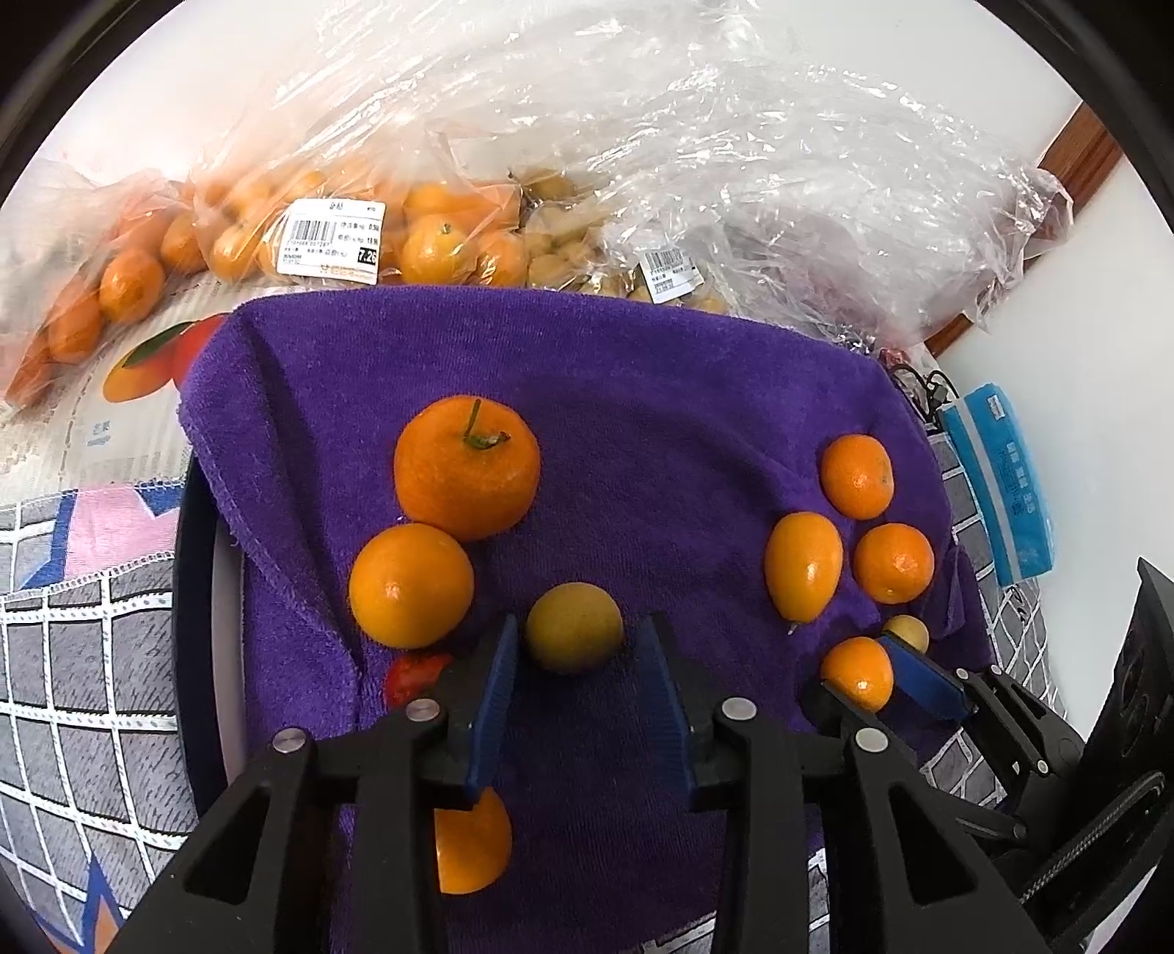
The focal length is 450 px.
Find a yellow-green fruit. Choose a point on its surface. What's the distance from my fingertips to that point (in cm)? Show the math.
Where the fingertips would meet: pixel (578, 627), depth: about 13.1 cm
Yellow-green fruit: pixel (572, 627), depth: about 11.7 cm
Forward = object depth - fingertip depth = 11.7 - 13.1 = -1.4 cm
Right of the fingertips: about -0.1 cm
Down from the fingertips: about -0.4 cm
Total distance = sqrt(forward^2 + right^2 + down^2) = sqrt((-1.4)^2 + (-0.1)^2 + (-0.4)^2) = 1.5 cm
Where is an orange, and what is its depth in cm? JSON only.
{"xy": [467, 461], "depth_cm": 11.2}
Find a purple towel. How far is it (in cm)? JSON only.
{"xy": [682, 428], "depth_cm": 18.3}
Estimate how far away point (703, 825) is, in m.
0.120
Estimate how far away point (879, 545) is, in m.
0.167
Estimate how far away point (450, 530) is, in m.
0.119
